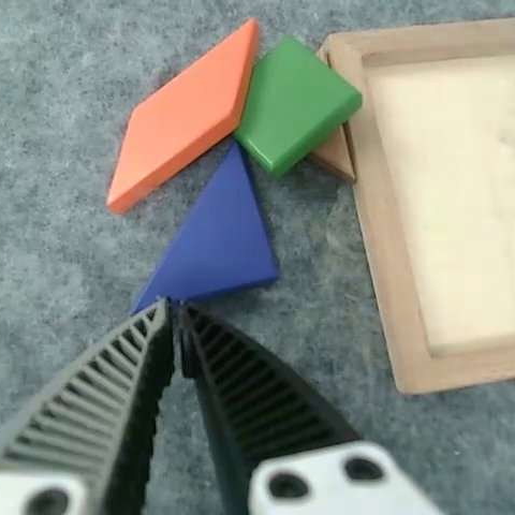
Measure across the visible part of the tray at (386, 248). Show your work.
True span ≈ 12.4 cm
Edges: (441, 25), (441, 390)
Span in pixels = 390 - 25 = 365 px
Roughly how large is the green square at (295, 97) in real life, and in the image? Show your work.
True span ≈ 3.5 cm
Edges: (245, 148), (327, 66)
Span in pixels = √((327 - 245)² + (148 - 66)²) = 116 px
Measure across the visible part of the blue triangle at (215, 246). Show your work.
True span ≈ 3.3 cm
Edges: (181, 226), (273, 280)
Span in pixels = √((273 - 181)² + (280 - 226)²) = 107 px
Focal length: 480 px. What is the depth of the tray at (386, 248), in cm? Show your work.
Distance from the camera = focal length × true span / span in pixels = 480 × 12.4 / 365 = 16.3 cm
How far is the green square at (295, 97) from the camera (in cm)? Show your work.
Distance from the camera = focal length × true span / span in pixels = 480 × 3.5 / 116 = 14.5 cm
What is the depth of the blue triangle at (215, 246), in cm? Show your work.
Distance from the camera = focal length × true span / span in pixels = 480 × 3.3 / 107 = 14.8 cm
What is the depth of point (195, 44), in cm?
17.1
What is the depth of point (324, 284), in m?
0.157
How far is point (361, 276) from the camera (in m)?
0.159
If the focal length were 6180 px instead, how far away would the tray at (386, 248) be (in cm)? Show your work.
Distance from the camera = focal length × true span / span in pixels = 6180 × 12.4 / 365 = 210.0 cm
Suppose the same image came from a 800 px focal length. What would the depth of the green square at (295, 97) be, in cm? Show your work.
Distance from the camera = focal length × true span / span in pixels = 800 × 3.5 / 116 = 24.1 cm
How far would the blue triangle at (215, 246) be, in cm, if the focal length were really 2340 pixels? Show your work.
Distance from the camera = focal length × true span / span in pixels = 2340 × 3.3 / 107 = 72.2 cm
